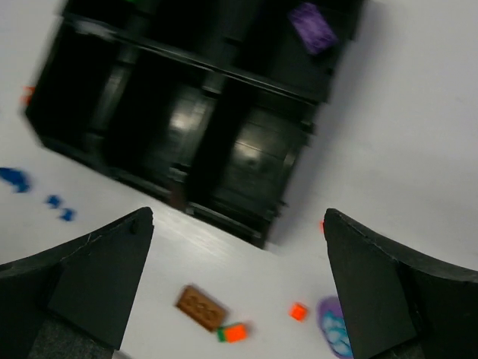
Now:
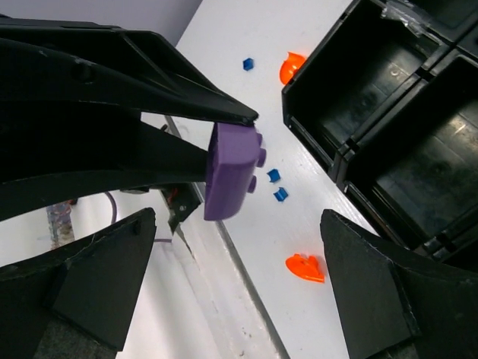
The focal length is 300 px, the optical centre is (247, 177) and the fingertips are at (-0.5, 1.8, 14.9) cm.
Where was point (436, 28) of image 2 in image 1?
[119, 33]
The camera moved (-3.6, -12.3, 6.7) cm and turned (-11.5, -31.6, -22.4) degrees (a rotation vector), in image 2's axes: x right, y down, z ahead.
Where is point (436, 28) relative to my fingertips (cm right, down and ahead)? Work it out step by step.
In image 1: (119, 33)
Lens distortion: small
Corrected for the turn = (119, 33) rotated by (11.5, 31.6, 22.4) degrees = (367, -55)
Disparity in y = -55 − 28 = -83 px
Pixels from centre = -55 − 177 = -232 px
Depth = (focal length × move down − pixels from centre × move ahead) ÷ disparity = (300 × (-12.3) − (-232) × 6.7) ÷ (-83) = (-3690 − (-1554.4)) ÷ (-83) = -2135.6 ÷ (-83) = 25.7 cm
Right of the camera ≈ 16.5 cm
Down from the camera ≈ -12.9 cm
From the fingertips = (right, down, depth) − fingertips = (16.5, -12.9, 25.7) − (-0.5, 1.8, 14.9) = (17.0, -14.7, 10.8) cm
Between the fingers? no
